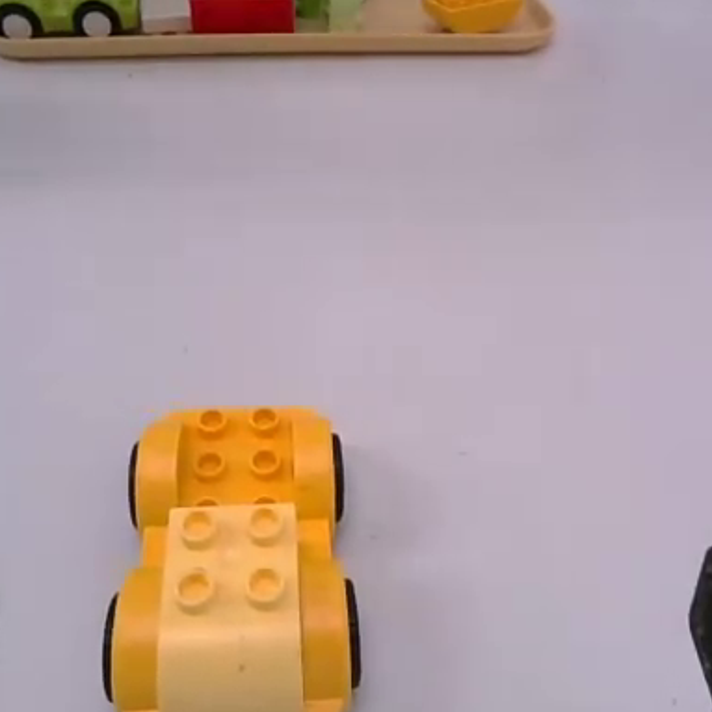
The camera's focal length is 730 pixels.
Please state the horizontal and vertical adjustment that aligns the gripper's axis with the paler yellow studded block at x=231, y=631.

Left by 2.4 cm and down by 6.1 cm

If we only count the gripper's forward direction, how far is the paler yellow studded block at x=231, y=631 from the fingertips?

4.7 cm

